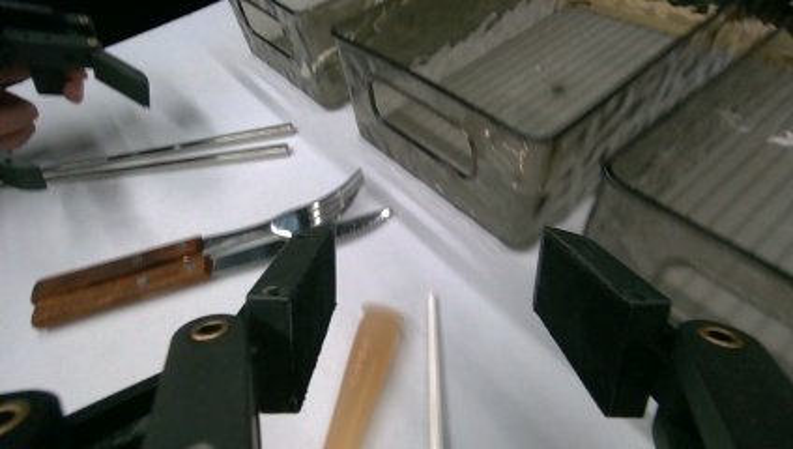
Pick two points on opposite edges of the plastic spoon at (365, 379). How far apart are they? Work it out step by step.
Physical size: about 1.8 cm
Endpoints: (345, 373), (384, 386)
Size in pixels = sqrt((384 - 345)^2 + (386 - 373)^2) = 41 px
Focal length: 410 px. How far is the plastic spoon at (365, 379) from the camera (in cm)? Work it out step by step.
Distance = focal length * physical size / size in pixels = 410 * 1.8 / 41 = 18.0 cm
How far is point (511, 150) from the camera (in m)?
0.168
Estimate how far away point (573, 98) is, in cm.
28.4
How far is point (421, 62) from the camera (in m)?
0.296
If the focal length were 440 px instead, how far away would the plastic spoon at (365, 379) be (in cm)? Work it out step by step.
Distance = focal length * physical size / size in pixels = 440 * 1.8 / 41 = 19.3 cm
